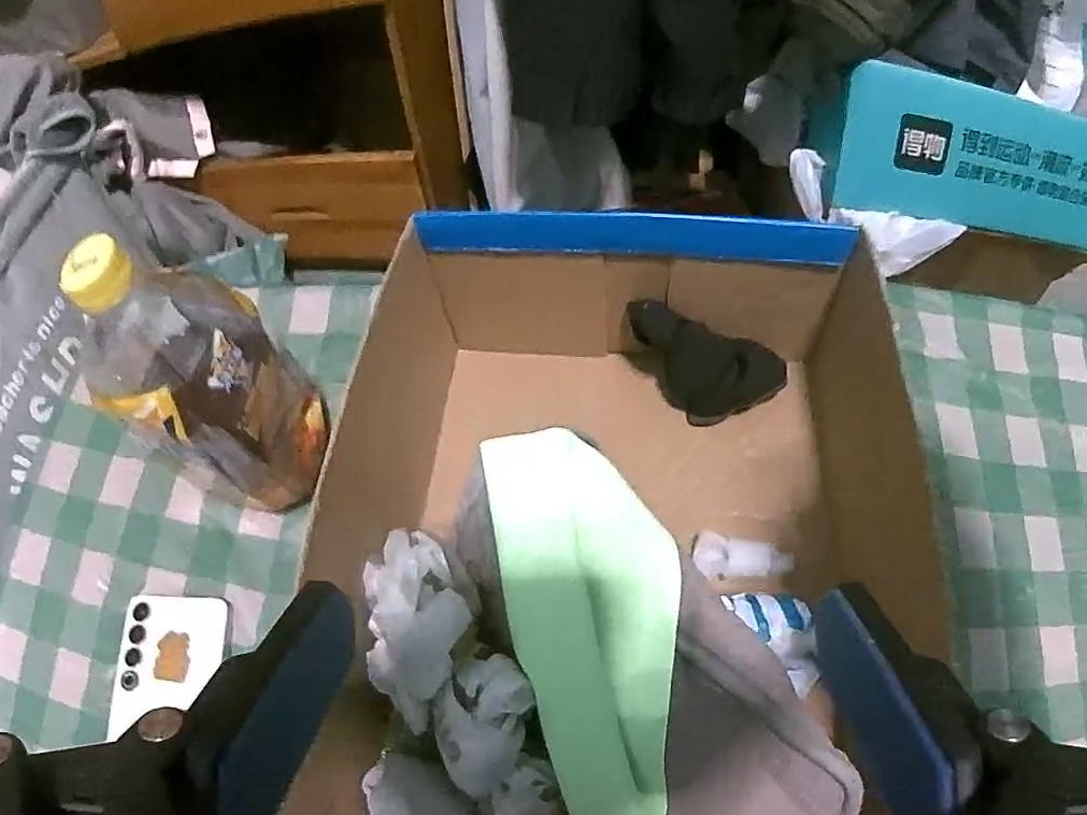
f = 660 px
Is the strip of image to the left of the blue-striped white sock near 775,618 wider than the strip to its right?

yes

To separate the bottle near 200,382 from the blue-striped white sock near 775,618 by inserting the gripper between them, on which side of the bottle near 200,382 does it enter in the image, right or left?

right

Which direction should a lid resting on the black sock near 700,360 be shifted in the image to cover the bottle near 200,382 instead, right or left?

left

